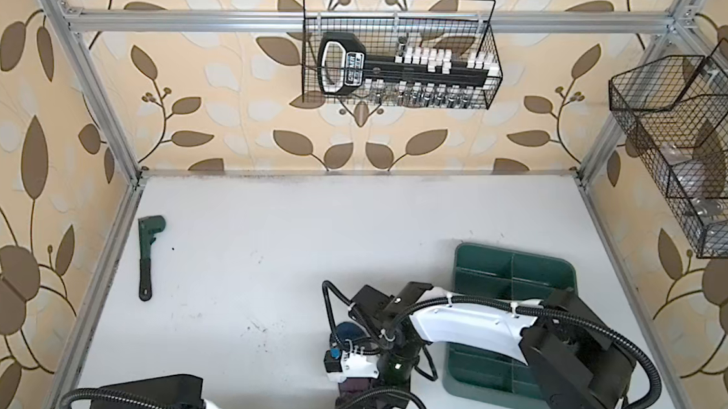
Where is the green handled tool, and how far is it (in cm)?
(145, 259), 105.3 cm
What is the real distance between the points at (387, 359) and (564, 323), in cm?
30.6
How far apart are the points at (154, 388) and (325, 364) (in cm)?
37.4
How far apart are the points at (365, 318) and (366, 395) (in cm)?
12.0
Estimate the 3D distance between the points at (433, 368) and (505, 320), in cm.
21.0
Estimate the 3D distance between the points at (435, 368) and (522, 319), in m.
0.219
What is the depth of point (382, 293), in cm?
76.3
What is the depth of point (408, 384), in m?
0.781
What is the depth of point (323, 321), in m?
0.805
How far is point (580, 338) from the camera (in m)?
0.534
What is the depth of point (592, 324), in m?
0.470
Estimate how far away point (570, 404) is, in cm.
48.5
